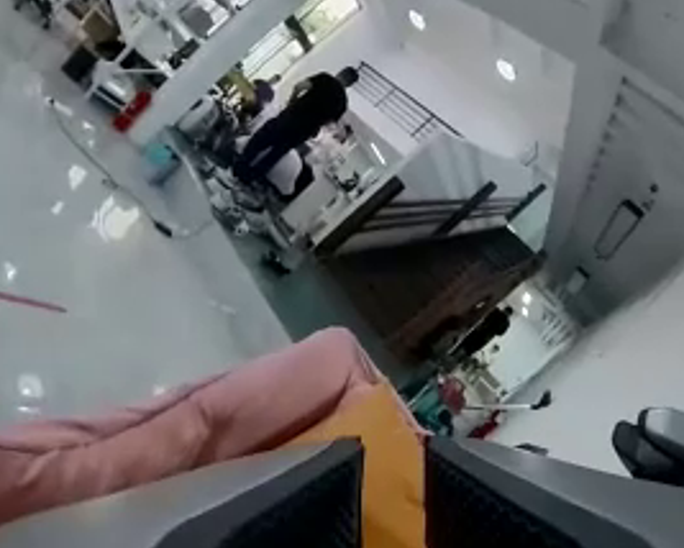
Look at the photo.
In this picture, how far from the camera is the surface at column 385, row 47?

About 177.7in from the camera.

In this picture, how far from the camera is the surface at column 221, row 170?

About 128.1in from the camera.

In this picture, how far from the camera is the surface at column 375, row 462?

About 22.4in from the camera.

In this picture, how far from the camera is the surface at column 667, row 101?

About 60.4in from the camera.

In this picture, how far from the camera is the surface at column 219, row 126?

About 139.8in from the camera.

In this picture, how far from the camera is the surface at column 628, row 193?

About 105.1in from the camera.

